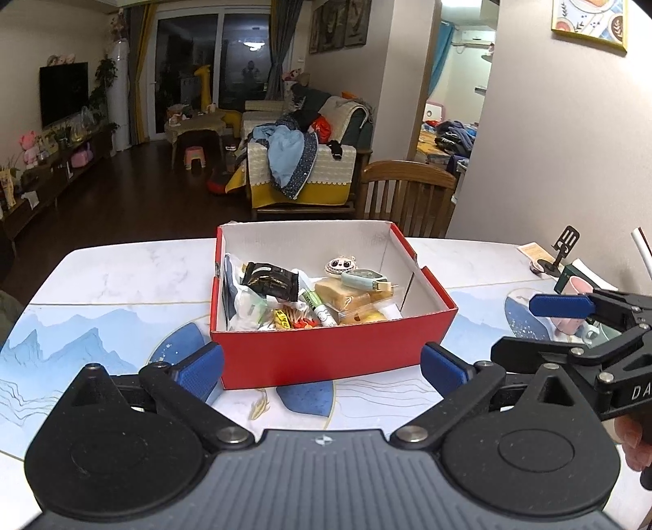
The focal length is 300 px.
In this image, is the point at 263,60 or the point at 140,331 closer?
the point at 140,331

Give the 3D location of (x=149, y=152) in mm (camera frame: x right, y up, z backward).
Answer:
(-2327, 1594, -3382)

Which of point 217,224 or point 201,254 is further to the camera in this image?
point 217,224

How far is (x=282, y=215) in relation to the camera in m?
2.13

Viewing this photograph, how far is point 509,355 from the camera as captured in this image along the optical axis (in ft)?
0.43

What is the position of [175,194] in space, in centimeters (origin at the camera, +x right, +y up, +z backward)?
(-129.5, 67.4, -238.7)

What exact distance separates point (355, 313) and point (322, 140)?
5.814 feet

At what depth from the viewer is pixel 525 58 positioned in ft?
2.19

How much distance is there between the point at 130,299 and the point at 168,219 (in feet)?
6.12

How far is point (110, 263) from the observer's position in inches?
19.06

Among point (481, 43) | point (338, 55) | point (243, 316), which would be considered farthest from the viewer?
point (481, 43)

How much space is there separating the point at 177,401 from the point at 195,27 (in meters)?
5.04

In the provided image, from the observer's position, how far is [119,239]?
178.2cm

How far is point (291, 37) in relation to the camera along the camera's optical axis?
11.411 ft

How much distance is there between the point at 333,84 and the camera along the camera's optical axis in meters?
2.64

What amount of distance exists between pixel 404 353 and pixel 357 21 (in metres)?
2.63

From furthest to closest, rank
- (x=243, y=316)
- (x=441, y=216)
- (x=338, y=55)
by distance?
(x=338, y=55) > (x=441, y=216) > (x=243, y=316)

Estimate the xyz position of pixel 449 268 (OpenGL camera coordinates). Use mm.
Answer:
(262, 8, -598)

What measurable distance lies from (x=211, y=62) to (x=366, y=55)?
297.3cm

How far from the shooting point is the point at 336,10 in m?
2.24

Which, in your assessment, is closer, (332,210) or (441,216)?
(441,216)

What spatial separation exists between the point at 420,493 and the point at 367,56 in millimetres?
2441

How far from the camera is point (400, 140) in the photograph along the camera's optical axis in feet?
6.52
